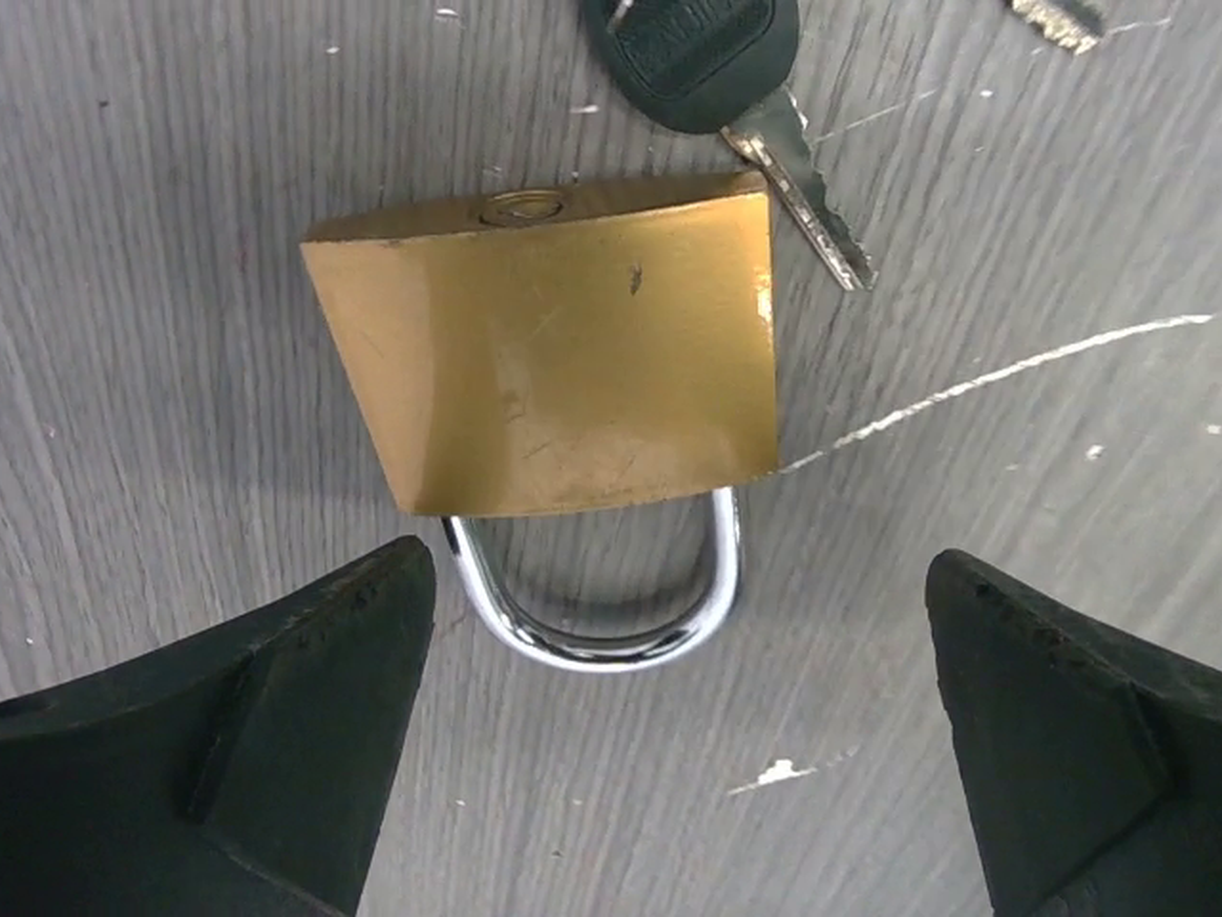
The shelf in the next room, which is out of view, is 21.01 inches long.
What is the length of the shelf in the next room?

The shelf in the next room is 21.01 inches long.

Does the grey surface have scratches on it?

Yes, the grey surface has pale scratches on it.

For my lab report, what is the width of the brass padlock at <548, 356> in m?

0.064 m

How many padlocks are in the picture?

There is one padlock.

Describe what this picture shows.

A gold-coloured padlock with a silver shackle lies on a scratched grey wood-grain surface, with a black-headed key beside it, part of another key at the top right, and two dark gripper fingers at the lower edges.

